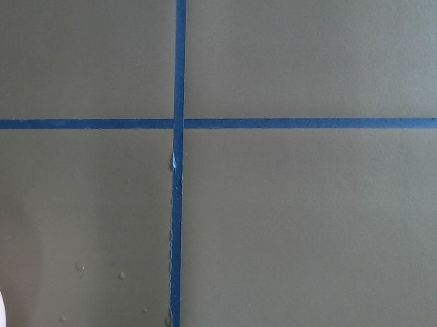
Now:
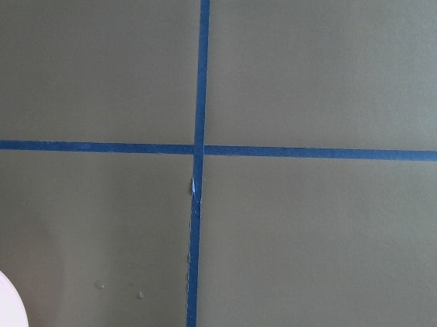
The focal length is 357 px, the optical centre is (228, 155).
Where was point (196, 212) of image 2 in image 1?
[178, 188]
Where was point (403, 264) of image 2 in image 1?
[394, 236]
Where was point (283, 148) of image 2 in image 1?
[267, 120]
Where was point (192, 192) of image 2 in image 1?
[173, 168]
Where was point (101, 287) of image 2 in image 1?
[81, 268]
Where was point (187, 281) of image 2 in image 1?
[170, 260]
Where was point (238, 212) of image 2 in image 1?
[221, 187]
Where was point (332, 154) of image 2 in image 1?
[319, 125]
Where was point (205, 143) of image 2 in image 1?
[185, 116]
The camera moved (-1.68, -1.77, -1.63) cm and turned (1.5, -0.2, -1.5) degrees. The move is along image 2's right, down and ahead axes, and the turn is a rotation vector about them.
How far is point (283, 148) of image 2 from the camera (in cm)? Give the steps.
In image 1: (267, 120)
Lens distortion: small
Without the rotation = (267, 120) rotated by (-1.5, 0.2, 1.5) degrees = (269, 130)
Shift in y = 130 - 148 = -18 px
Pixels from centre = 130 - 155 = -25 px
Depth = (focal length * move down - pixels from centre * move ahead) / shift = (357 * (-1.77) - (-25) * (-1.63)) / (-18) = (-631.89 - 40.75) / (-18) = -672.64 / (-18) = 37.4 cm
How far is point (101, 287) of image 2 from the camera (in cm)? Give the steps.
In image 1: (81, 268)
Lens distortion: small
Without the rotation = (81, 268) rotated by (-1.5, 0.2, 1.5) degrees = (78, 274)
Shift in x = 78 - 101 = -23 px
Pixels from centre = 78 - 228 = -150 px
Depth = (focal length * move right - pixels from centre * move ahead) / shift = (357 * (-1.68) - (-150) * (-1.63)) / (-23) = (-599.76 - 244.5) / (-23) = -844.26 / (-23) = 36.7 cm
